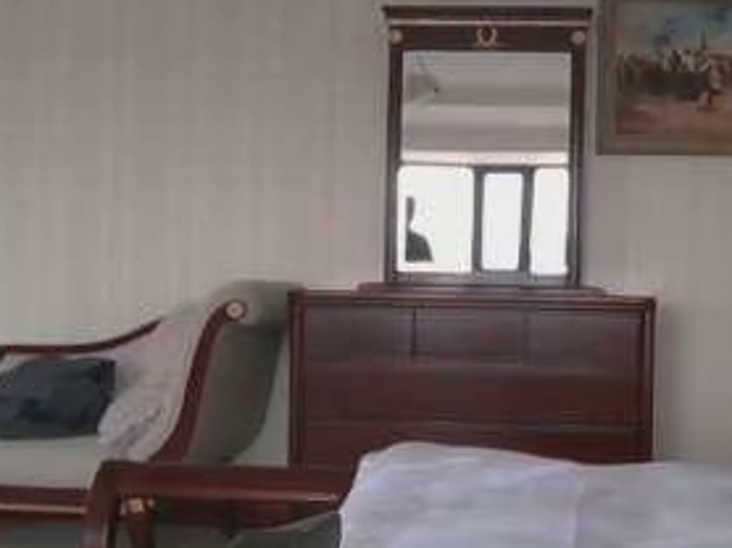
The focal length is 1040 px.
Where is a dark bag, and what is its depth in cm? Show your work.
Location: (40, 399)
Edges: (37, 359), (41, 436)
Size in the image = √((41 - 37)² + (436 - 359)²) = 77 px
Real size ≈ 24.6 cm
Depth = focal length · real size / size in the image = 1040 · 24.6 / 77 = 332.3 cm
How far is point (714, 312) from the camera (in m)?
3.719
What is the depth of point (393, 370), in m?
3.270
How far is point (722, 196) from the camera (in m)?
3.712
